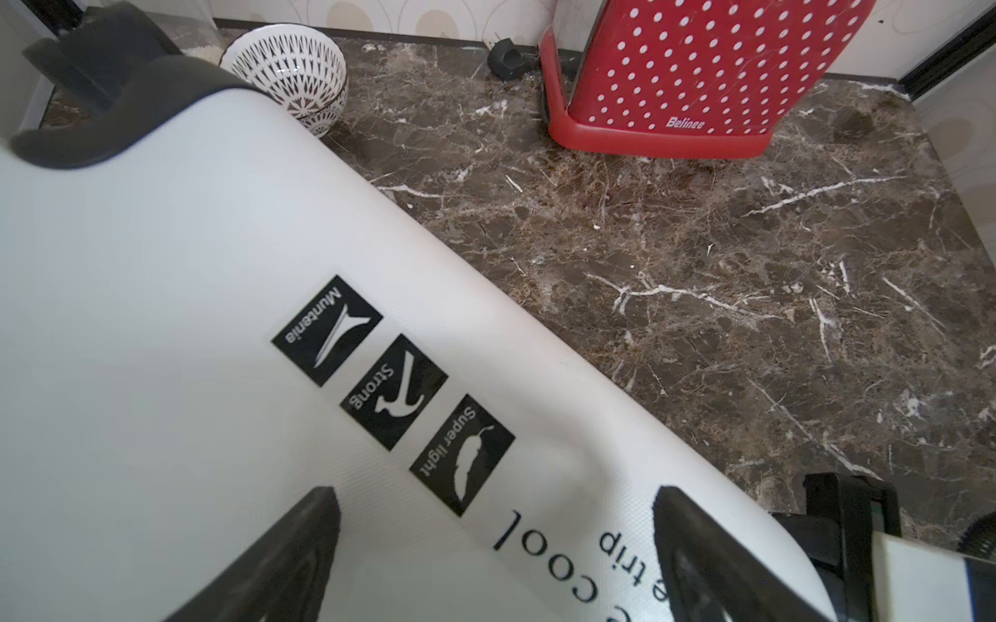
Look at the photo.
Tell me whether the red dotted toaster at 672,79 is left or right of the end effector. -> Right.
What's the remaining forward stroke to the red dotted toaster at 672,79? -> 33.0 centimetres.
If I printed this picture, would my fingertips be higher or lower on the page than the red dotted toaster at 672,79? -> Lower.
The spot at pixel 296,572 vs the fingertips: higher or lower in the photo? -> Lower.
